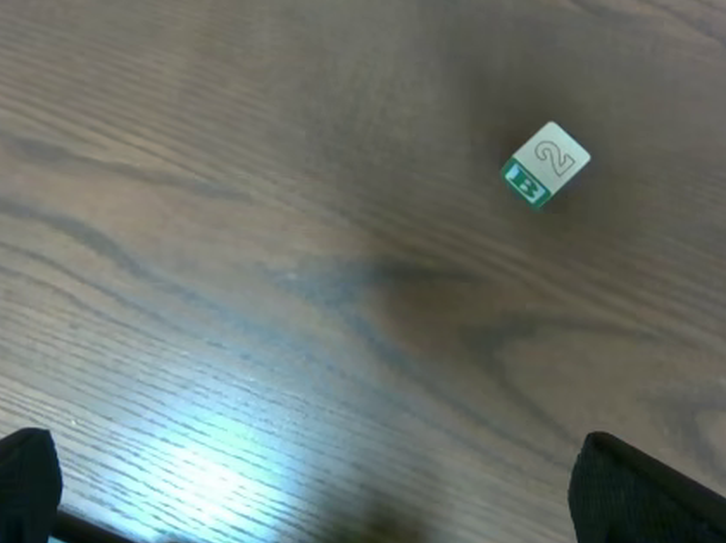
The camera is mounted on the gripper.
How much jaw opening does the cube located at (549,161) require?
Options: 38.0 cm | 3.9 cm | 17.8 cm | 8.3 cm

3.9 cm

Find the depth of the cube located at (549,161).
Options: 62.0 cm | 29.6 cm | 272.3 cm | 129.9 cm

29.6 cm

